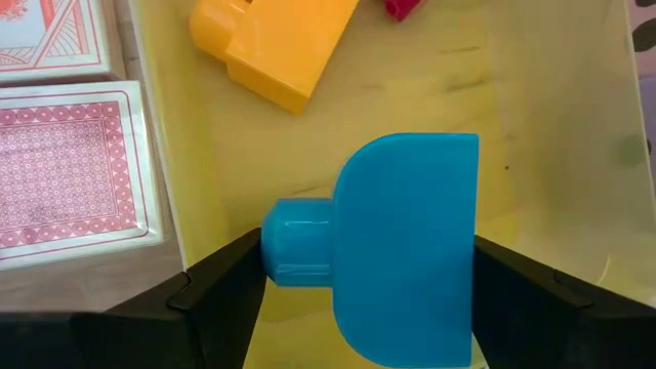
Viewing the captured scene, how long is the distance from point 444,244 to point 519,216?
0.464 ft

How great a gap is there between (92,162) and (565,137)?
21.4 centimetres

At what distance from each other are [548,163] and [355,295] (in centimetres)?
14.8

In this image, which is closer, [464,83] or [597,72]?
[597,72]

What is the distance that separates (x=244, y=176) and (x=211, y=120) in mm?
31

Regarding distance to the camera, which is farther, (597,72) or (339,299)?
(597,72)

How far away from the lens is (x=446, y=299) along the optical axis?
0.087 meters

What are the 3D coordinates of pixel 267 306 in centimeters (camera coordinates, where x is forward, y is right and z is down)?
(16.5, -3.1, 5.9)

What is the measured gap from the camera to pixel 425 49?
18.6cm

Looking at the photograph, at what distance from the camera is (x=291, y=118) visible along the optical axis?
0.552 ft

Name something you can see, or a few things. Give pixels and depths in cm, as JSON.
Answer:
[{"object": "blue block", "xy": [395, 260], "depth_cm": 8.7}, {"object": "yellow bin", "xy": [533, 133], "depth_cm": 18.5}, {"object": "yellow block", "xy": [273, 46], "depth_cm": 13.3}]

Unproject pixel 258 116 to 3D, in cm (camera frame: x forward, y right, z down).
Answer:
(16.4, -3.5, -3.5)

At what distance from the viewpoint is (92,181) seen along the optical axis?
12.7 centimetres

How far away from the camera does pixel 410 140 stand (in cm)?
8.5

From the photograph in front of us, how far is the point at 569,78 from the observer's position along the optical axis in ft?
0.530

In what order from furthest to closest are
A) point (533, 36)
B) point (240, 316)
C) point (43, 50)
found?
point (533, 36), point (43, 50), point (240, 316)

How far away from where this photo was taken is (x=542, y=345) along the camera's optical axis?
2.55 inches

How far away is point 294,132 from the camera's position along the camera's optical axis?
0.169m
